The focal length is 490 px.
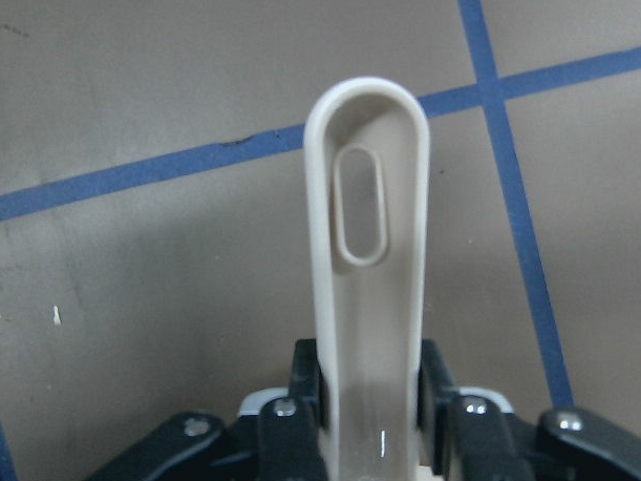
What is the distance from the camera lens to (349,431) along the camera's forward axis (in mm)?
159

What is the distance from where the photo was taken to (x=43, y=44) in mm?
200

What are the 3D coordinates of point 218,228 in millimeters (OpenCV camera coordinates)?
(-42, -5, 205)

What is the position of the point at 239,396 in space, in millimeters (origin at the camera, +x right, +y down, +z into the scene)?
(-34, 66, 207)

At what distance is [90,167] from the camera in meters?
0.202

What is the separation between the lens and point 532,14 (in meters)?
0.209

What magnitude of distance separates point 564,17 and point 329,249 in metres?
0.161

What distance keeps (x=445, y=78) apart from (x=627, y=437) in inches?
6.15

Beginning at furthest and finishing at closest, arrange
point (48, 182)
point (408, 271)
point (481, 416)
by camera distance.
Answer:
point (48, 182) > point (408, 271) > point (481, 416)

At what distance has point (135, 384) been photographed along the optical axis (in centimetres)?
20.5

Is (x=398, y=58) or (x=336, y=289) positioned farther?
(x=398, y=58)

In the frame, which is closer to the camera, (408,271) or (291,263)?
(408,271)

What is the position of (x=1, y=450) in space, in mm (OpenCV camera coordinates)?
(-131, 86, 203)

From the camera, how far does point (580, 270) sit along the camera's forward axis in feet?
0.696

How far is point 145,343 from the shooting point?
20.5 cm

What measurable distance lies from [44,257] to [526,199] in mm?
203

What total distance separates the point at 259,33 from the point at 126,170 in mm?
79

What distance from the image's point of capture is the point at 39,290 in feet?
0.663

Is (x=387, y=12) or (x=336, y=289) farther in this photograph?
(x=387, y=12)

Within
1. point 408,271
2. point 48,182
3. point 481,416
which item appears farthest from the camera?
point 48,182

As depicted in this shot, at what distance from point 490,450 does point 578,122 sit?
0.173m

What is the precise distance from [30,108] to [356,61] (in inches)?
5.26

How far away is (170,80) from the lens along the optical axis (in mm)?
202
